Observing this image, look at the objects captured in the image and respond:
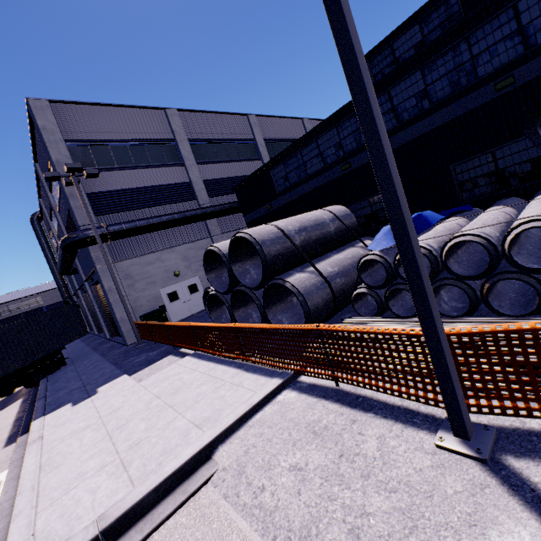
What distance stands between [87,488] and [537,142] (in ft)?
32.3

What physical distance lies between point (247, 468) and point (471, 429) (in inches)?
119

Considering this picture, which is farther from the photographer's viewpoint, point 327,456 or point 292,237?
point 292,237

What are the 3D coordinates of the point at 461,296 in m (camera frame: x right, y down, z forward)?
(5.00, 0.68, 7.09)

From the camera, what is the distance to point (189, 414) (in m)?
5.76

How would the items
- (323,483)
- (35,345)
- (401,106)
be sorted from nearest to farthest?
(323,483), (401,106), (35,345)

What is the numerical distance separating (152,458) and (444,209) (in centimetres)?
1219

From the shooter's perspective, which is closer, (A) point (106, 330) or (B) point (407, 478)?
(B) point (407, 478)

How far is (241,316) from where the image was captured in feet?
35.7

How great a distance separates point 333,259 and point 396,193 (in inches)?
257

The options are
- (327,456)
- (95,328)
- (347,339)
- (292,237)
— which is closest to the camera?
(327,456)

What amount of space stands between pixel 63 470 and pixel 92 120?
1932cm

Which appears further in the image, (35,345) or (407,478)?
(35,345)

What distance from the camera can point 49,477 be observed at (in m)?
5.25

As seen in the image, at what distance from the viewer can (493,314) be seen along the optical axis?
19.2 ft

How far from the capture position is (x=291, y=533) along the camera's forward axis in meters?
2.96

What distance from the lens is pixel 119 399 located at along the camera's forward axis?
315 inches

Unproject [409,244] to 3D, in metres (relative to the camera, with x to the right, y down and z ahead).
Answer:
(1.52, -0.28, 2.95)

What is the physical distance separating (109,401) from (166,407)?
9.64 ft

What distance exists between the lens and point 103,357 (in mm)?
14789

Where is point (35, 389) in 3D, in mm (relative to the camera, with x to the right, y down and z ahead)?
(-12116, 6113, 13922)

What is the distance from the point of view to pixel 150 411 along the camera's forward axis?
654 centimetres

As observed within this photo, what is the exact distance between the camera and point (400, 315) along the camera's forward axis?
283 inches
